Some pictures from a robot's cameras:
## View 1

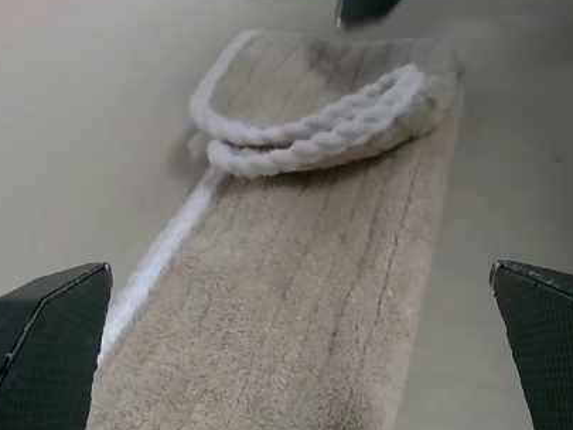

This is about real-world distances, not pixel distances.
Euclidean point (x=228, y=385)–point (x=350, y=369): 3.8 centimetres
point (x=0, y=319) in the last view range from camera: 7.0 centimetres
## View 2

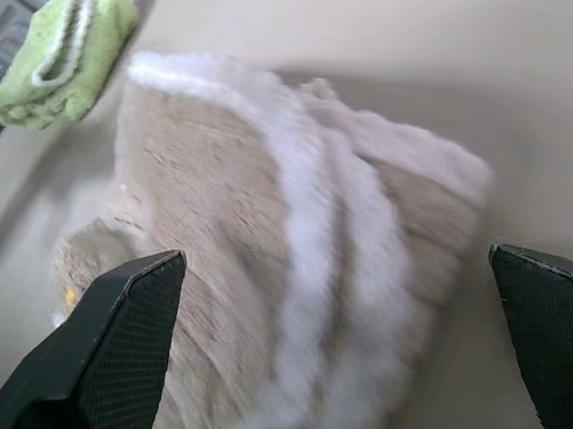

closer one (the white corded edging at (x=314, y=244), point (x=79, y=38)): The white corded edging at (x=314, y=244)
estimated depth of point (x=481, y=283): 8.9 centimetres
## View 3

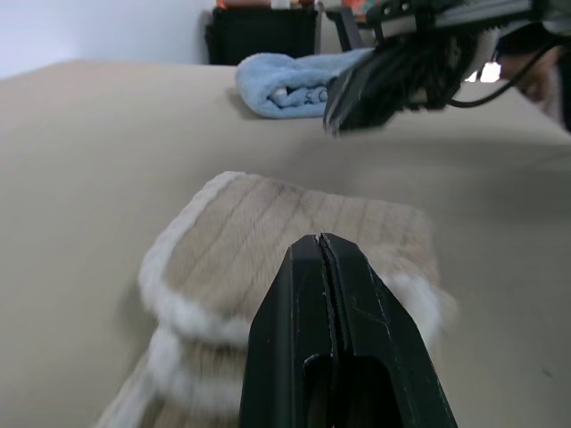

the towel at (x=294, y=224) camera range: 17.9 centimetres
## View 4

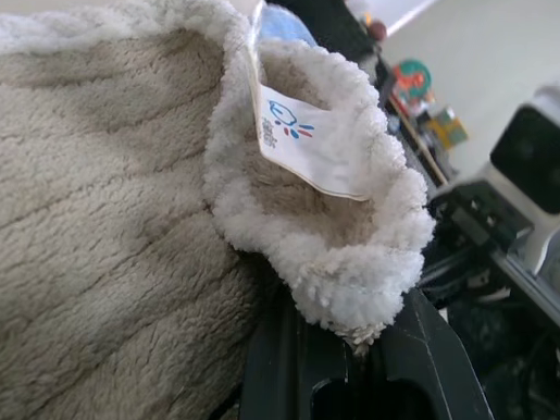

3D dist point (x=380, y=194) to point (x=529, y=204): 13.8 centimetres
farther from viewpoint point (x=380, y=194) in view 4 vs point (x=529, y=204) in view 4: Point (x=529, y=204) in view 4
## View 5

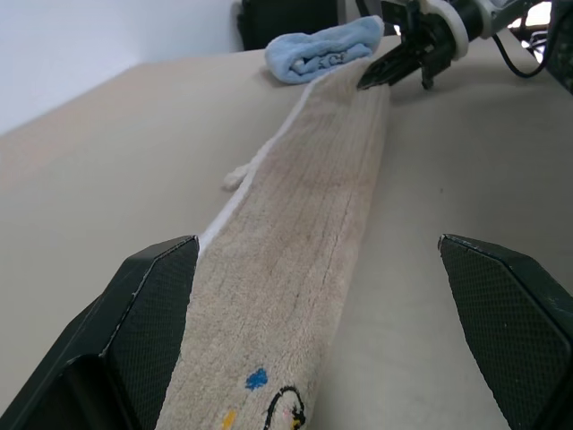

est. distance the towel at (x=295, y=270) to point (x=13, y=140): 56.3 centimetres
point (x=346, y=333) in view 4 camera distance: 6.4 centimetres
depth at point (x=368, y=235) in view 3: 18.1 centimetres
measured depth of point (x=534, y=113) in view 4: 16.8 centimetres
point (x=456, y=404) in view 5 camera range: 14.1 centimetres
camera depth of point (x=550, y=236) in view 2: 8.7 centimetres
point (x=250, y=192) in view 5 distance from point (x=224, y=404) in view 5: 15.9 centimetres
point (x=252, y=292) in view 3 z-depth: 13.2 centimetres
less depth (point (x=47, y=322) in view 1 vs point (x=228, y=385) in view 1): Point (x=47, y=322) in view 1
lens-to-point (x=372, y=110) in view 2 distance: 12.0 centimetres
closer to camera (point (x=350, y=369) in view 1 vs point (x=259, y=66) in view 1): Point (x=350, y=369) in view 1
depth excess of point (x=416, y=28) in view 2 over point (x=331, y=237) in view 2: 3.6 centimetres
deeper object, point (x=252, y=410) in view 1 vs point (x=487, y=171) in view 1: Point (x=487, y=171) in view 1
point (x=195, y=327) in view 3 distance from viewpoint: 11.7 centimetres
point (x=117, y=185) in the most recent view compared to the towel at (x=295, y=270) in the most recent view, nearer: The towel at (x=295, y=270) in the most recent view
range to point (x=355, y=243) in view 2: 9.5 centimetres
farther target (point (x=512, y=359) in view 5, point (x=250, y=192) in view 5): Point (x=250, y=192) in view 5
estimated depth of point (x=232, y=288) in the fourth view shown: 8.2 centimetres
